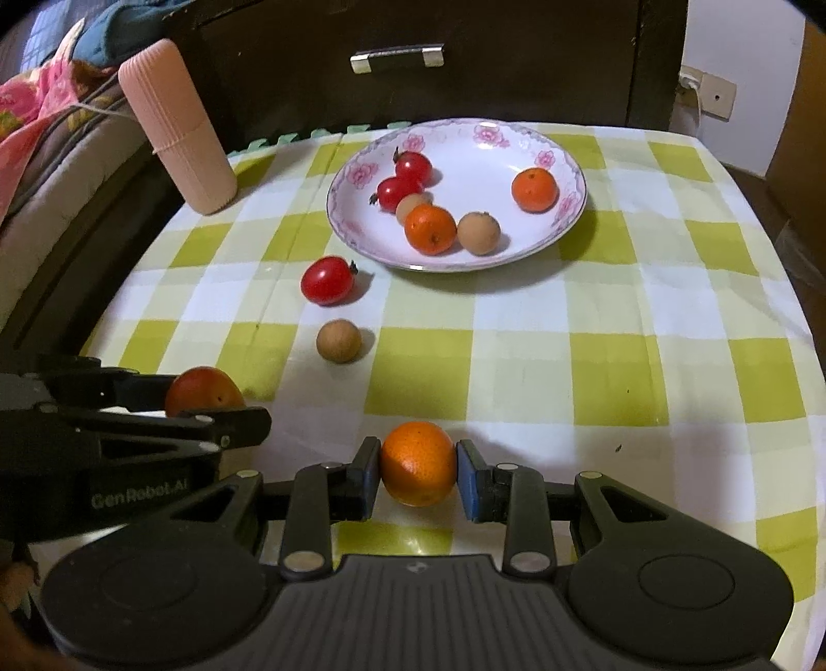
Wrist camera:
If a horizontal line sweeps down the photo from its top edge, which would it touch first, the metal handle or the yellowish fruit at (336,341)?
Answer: The metal handle
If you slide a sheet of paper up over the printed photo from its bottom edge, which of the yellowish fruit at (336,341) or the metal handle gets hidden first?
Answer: The yellowish fruit
